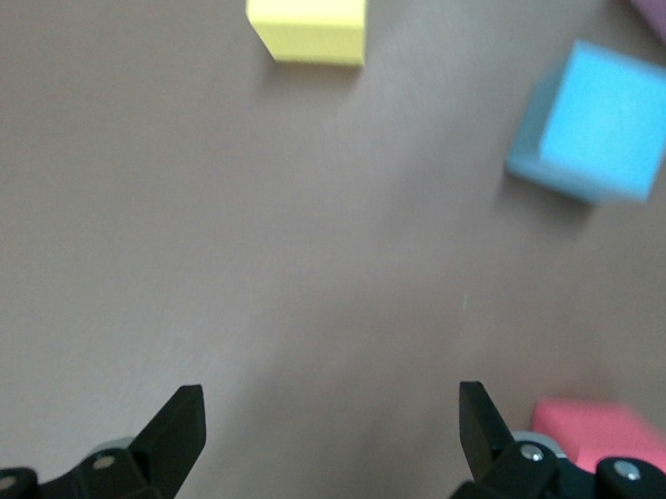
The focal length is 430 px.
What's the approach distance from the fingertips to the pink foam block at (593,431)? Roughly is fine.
The pink foam block at (593,431) is 9 centimeters ahead.

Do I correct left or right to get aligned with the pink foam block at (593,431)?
It's right for the pink foam block at (593,431).

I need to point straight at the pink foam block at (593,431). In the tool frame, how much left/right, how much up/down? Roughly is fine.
To center the pink foam block at (593,431) on the tool axis, the gripper moves 16 centimeters right and 8 centimeters down.

